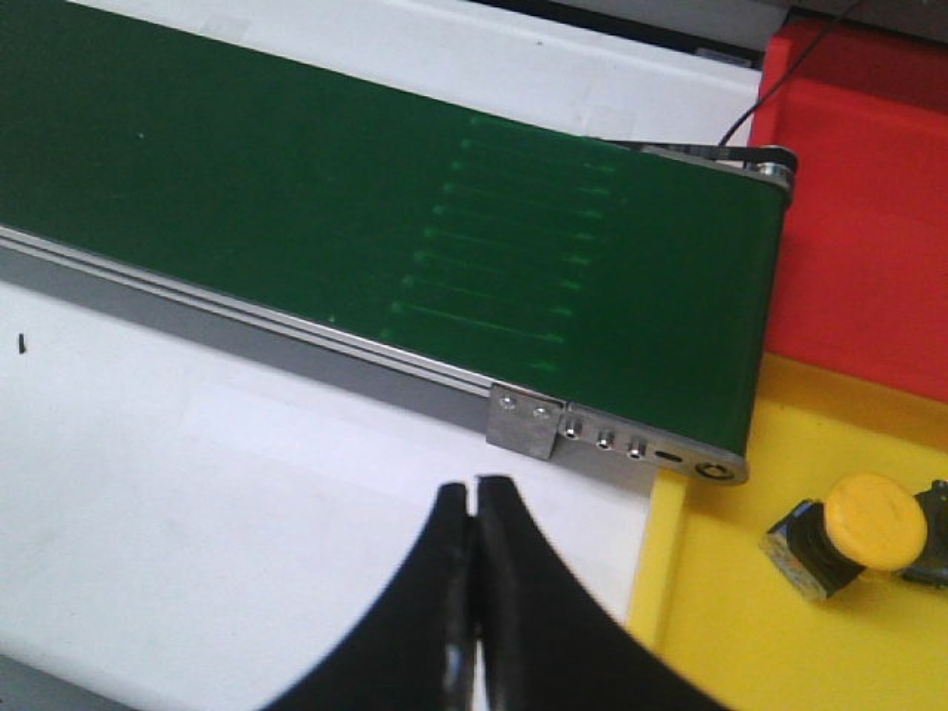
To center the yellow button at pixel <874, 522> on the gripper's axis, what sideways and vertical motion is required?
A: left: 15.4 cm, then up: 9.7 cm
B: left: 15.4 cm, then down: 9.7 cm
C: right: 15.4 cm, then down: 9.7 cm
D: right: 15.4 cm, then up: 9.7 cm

C

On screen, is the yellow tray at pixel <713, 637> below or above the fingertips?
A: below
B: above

A

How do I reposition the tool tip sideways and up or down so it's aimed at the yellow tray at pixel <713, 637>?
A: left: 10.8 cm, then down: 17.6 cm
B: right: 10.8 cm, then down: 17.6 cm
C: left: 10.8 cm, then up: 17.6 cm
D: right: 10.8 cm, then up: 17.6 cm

B

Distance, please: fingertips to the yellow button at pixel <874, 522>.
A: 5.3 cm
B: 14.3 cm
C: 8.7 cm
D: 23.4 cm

D

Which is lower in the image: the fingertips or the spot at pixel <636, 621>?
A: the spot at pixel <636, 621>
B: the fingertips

A

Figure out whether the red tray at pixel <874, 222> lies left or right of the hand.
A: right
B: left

A

